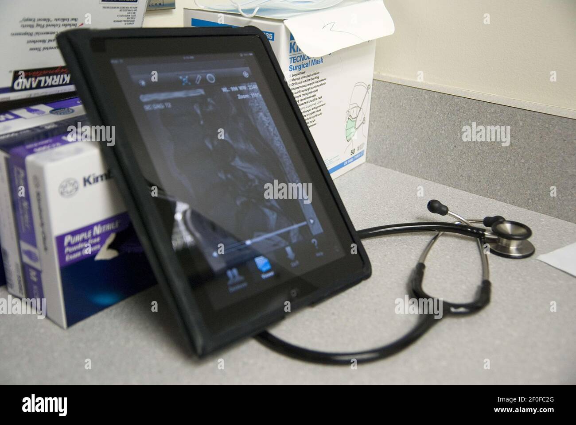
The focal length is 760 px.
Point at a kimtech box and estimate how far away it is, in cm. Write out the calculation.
Location: (74, 227)
Edges: (45, 139), (102, 308)
Span in the image = sqrt((102 - 45)^2 + (308 - 139)^2) = 178 px
True span: about 12.8 cm
Depth = focal length * true span / span in the image = 760 * 12.8 / 178 = 54.7 cm
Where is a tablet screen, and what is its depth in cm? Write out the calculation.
Location: (226, 174)
Edges: (163, 56), (281, 283)
Span in the image = sqrt((281 - 163)^2 + (283 - 56)^2) = 256 px
True span: about 19.3 cm
Depth = focal length * true span / span in the image = 760 * 19.3 / 256 = 57.3 cm
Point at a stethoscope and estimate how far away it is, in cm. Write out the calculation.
Location: (485, 241)
Edges: (297, 358), (518, 222)
Span in the image = sqrt((518 - 297)^2 + (358 - 222)^2) = 259 px
True span: about 22.7 cm
Depth = focal length * true span / span in the image = 760 * 22.7 / 259 = 66.6 cm
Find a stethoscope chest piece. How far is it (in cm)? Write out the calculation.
Location: (511, 239)
Edges: (492, 233), (535, 250)
Span in the image = sqrt((535 - 492)^2 + (250 - 233)^2) = 46 px
True span: about 4.1 cm
Depth = focal length * true span / span in the image = 760 * 4.1 / 46 = 67.7 cm
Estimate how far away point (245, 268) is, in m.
0.550
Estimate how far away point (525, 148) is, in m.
0.752
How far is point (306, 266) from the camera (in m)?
0.579
